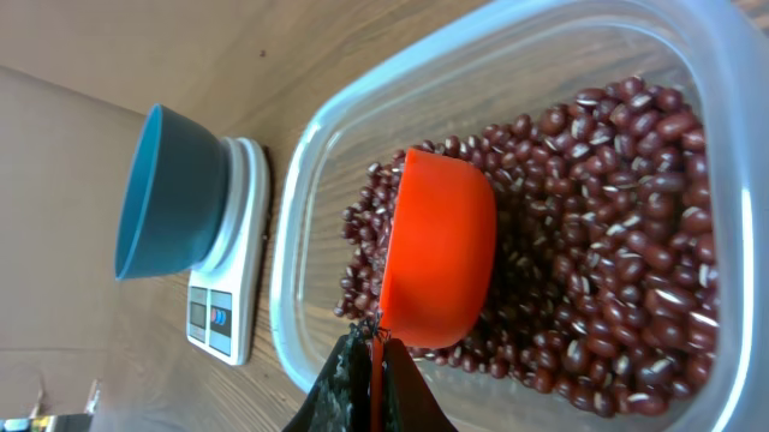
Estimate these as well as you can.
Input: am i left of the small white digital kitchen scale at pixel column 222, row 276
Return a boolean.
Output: False
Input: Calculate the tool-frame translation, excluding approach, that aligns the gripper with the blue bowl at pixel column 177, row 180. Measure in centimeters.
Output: The in-plane displacement from the gripper axis to the blue bowl at pixel column 177, row 180 amounts to 16.5 cm to the left and 3.4 cm down.
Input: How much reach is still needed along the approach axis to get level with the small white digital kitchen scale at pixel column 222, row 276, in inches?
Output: 9.3 in in the pointing direction.
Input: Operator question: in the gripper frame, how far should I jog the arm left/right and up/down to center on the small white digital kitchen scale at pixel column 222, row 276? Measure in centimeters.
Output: The gripper should go 15.1 cm to the left and 13.5 cm down.
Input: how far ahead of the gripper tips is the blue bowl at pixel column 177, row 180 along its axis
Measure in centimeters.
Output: Around 22.1 cm forward.
